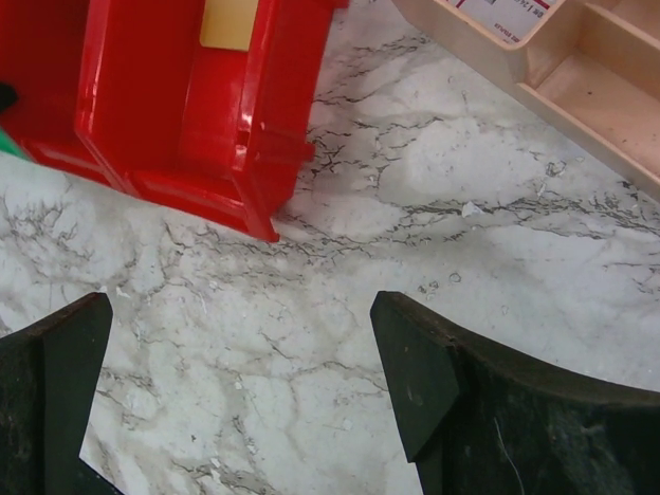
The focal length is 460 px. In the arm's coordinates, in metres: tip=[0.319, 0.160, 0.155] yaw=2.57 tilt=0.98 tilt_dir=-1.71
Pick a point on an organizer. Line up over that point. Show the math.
Organizer: at (193, 111)
Where the gripper would land: (378, 269)
Error right in the image ≈ -0.131 m
Error up in the image ≈ 0.109 m
Image right, in the arm's axes = (cos(yaw), sin(yaw)) = (cos(2.57), sin(2.57)) = (-0.841, 0.541)
Image up, in the arm's axes = (-sin(yaw), cos(yaw)) = (-0.541, -0.841)
Move = error right · image right + error up · image up = -0.131 · (-0.841, 0.541) + 0.109 · (-0.541, -0.841) = (0.051, -0.163) m
Goal = tip + move = (0.319, 0.160) + (0.051, -0.163) = (0.370, -0.003) m
Distance to move = √(0.051² + (-0.163)²) = 0.171 m
Lined up before the move (within 0.02 m)? 0.171 ≥ 0.02, so no
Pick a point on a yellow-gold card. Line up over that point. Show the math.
Yellow-gold card: at (236, 19)
Where the gripper would land: (378, 269)
Error right in the image ≈ -0.089 m
Error up in the image ≈ 0.162 m
Image right, in the arm's axes = (cos(yaw), sin(yaw)) = (cos(2.57), sin(2.57)) = (-0.841, 0.541)
Image up, in the arm's axes = (-sin(yaw), cos(yaw)) = (-0.541, -0.841)
Move = error right · image right + error up · image up = -0.089 · (-0.841, 0.541) + 0.162 · (-0.541, -0.841) = (-0.013, -0.184) m
Goal = tip + move = (0.319, 0.160) + (-0.013, -0.184) = (0.306, -0.024) m
Distance to move = √((-0.013)² + (-0.184)²) = 0.184 m
Lined up before the move (within 0.02 m)? 0.184 ≥ 0.02, so no
